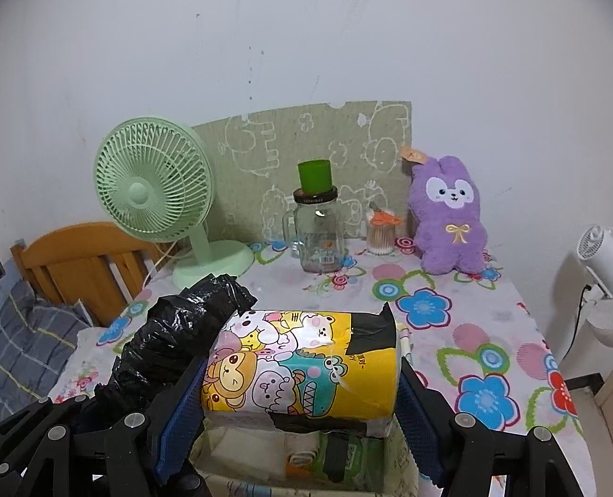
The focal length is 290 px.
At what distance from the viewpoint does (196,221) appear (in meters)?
0.44

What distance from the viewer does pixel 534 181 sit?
48.2 centimetres

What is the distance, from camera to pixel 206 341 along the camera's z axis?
119 millimetres

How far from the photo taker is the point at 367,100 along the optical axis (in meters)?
0.49

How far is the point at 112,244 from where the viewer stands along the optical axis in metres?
0.69

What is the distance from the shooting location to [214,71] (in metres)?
0.49

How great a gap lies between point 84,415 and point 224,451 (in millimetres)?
179

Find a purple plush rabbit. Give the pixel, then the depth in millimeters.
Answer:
(450,213), 440 millimeters

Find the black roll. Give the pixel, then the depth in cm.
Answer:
(179, 335), 11.4 cm

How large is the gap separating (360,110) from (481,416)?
51.9 cm

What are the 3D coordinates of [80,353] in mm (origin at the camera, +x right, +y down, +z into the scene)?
(-553, 233, 511)

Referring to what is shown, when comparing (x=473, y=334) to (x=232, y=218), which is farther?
(x=232, y=218)

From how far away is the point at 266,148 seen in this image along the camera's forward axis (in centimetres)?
56.1

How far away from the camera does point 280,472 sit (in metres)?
0.20

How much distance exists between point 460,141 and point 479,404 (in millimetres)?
471

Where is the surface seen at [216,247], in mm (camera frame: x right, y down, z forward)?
(-191, -5, 599)

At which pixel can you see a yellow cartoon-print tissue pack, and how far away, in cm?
[302,364], 9.4 cm

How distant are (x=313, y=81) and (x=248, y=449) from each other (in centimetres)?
57.7

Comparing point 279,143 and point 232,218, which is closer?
point 279,143

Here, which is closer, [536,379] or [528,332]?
[536,379]
